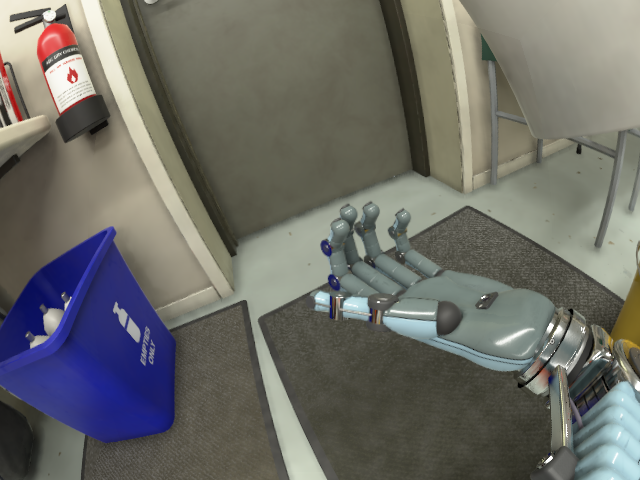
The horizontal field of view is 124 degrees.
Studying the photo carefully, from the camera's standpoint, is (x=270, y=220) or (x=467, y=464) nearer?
(x=467, y=464)

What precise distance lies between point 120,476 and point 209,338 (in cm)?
49.4

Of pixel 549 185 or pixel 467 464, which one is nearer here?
pixel 467 464

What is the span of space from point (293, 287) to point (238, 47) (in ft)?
2.713

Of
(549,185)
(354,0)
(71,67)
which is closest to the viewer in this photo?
(71,67)

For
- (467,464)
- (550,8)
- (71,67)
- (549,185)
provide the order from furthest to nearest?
(549,185) > (71,67) > (467,464) > (550,8)

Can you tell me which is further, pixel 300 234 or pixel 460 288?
pixel 300 234

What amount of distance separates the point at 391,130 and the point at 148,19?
104.0 cm

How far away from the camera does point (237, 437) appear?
1.739ft

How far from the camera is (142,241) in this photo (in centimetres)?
76.2

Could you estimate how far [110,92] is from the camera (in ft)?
1.777

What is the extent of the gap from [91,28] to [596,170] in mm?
1900

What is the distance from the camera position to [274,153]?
107.1 centimetres

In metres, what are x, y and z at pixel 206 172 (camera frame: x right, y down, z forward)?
(-0.421, -0.250, 1.022)

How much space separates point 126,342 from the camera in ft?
1.765

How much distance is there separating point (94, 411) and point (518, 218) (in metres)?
1.322

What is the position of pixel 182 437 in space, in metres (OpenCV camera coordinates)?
(-0.329, 0.472, 0.543)

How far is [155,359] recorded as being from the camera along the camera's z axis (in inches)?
25.12

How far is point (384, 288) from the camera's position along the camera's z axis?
9.98 inches

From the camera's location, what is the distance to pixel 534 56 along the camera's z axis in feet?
0.568

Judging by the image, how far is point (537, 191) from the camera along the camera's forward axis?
928 millimetres

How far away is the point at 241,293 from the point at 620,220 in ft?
4.508

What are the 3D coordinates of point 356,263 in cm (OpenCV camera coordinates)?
(3.5, 2.2, 28.0)
